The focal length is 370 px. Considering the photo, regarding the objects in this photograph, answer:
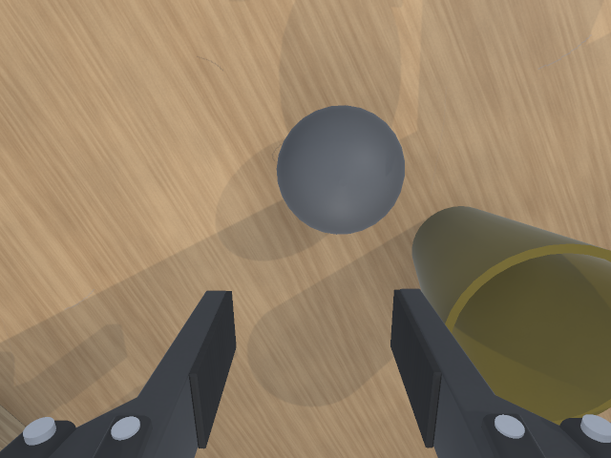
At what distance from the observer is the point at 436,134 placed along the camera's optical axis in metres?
0.188

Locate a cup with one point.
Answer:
[523,308]

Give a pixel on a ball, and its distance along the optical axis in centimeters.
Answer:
[341, 169], 14.0 centimeters

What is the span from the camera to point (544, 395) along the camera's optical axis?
13.8cm

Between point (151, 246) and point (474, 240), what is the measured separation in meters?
0.169

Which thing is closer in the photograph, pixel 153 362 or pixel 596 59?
pixel 596 59

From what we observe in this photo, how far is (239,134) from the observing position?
0.633ft

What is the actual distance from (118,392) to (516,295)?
0.811 ft

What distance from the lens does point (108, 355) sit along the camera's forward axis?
23.8 centimetres

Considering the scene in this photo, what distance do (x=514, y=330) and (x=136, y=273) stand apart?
0.202 meters

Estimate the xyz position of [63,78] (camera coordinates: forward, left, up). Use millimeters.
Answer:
(189, 123, 76)

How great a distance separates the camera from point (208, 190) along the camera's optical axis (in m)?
0.203

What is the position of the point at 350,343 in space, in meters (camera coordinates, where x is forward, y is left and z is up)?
(0.227, -0.028, -0.070)

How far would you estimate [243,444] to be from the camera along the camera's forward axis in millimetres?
254

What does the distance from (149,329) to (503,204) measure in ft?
0.715

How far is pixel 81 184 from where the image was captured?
0.205 meters

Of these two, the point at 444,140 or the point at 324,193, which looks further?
the point at 444,140

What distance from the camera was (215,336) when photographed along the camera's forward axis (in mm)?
98

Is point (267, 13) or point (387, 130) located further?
point (267, 13)
